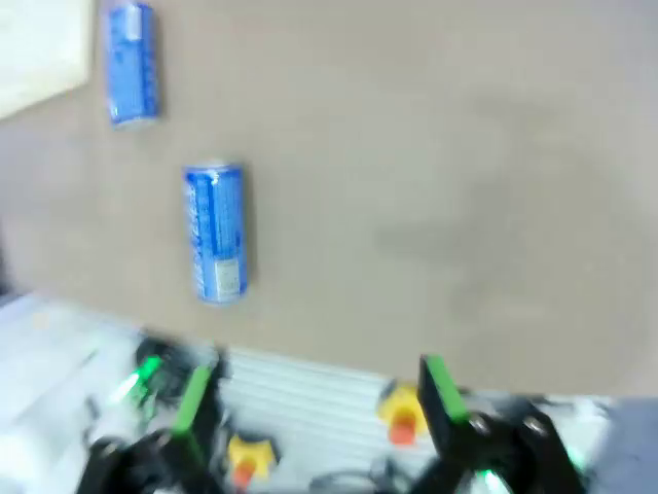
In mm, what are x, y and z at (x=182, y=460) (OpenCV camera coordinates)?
(-43, 61, 92)

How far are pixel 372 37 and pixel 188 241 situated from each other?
0.286 metres

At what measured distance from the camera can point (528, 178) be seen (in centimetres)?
27.6

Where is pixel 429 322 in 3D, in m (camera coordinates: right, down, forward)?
(0.097, 0.066, 0.344)

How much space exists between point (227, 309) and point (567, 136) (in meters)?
0.390

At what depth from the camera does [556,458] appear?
8.1cm

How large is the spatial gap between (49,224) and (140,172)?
0.254m

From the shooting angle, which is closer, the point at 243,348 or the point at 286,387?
the point at 243,348

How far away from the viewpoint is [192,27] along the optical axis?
313 millimetres

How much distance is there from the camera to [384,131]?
300 mm

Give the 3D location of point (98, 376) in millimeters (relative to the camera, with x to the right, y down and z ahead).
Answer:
(-473, 251, 628)

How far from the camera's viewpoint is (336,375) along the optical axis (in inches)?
22.06

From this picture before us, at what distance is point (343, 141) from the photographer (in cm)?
31.3

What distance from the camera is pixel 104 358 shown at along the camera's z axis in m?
0.670

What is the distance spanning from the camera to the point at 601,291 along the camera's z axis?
280 millimetres

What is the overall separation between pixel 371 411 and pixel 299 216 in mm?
376

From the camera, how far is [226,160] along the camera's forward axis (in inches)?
13.81

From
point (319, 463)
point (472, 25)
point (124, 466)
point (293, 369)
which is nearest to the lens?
point (124, 466)

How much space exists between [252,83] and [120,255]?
0.290 meters

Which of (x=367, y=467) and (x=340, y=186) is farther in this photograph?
(x=367, y=467)

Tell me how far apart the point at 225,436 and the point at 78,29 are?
2.446 ft

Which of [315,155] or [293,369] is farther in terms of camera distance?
[293,369]

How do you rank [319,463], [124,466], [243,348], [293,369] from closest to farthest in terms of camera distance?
[124,466] → [243,348] → [293,369] → [319,463]
